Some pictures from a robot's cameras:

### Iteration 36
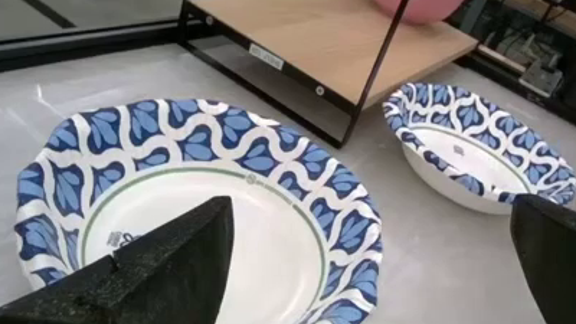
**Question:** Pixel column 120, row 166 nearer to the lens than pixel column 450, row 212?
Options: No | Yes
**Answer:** Yes


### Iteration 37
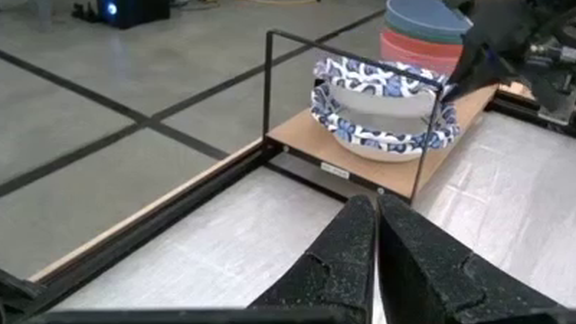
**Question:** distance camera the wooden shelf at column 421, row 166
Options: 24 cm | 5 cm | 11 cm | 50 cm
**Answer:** 50 cm

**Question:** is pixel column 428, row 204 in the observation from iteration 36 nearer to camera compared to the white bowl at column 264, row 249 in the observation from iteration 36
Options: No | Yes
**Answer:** No

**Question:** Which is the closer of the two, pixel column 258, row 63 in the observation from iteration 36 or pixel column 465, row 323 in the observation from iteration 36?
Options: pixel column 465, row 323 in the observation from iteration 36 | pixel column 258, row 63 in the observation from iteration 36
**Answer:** pixel column 465, row 323 in the observation from iteration 36

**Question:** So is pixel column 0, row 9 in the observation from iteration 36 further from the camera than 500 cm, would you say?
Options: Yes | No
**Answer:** No

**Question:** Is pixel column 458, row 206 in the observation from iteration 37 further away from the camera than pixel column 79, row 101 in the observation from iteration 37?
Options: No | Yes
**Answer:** No

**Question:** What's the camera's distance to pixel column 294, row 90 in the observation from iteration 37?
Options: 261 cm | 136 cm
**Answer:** 261 cm

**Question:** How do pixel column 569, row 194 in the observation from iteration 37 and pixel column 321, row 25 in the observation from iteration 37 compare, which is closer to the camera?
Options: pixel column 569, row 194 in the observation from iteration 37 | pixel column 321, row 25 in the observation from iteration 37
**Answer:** pixel column 569, row 194 in the observation from iteration 37

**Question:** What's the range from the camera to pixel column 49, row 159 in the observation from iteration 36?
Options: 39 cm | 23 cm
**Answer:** 23 cm

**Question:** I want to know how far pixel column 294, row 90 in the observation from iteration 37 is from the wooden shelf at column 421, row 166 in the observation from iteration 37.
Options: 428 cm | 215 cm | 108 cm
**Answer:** 215 cm

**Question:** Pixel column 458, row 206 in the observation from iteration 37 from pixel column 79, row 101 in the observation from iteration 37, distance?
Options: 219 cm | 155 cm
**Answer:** 219 cm

